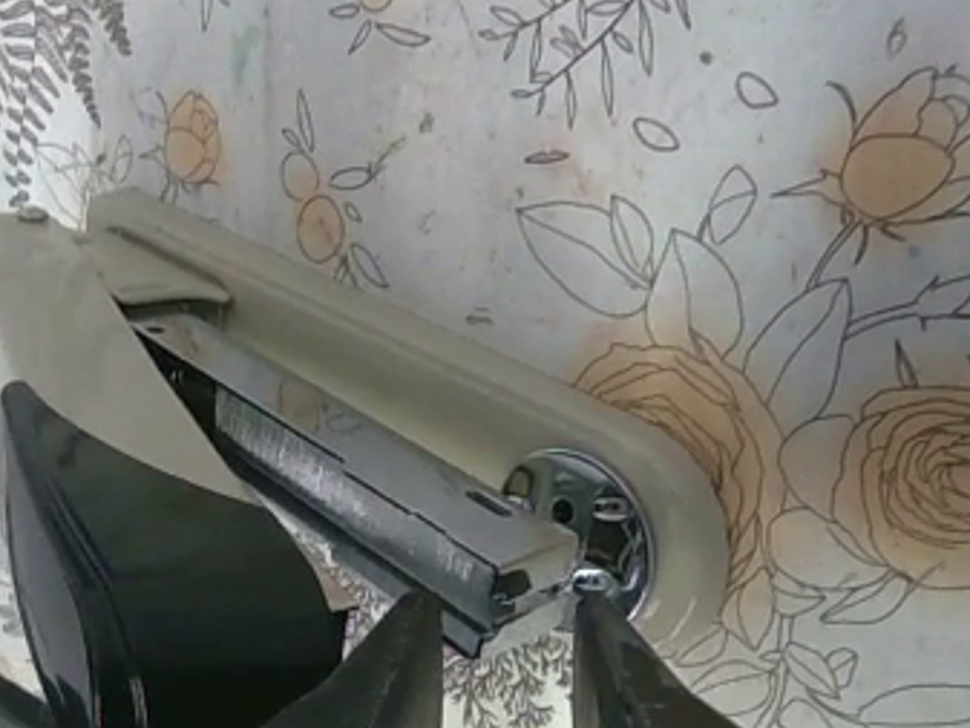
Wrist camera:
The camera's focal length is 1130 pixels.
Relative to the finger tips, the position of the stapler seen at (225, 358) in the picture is higher.
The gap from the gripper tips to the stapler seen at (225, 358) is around 67 mm.
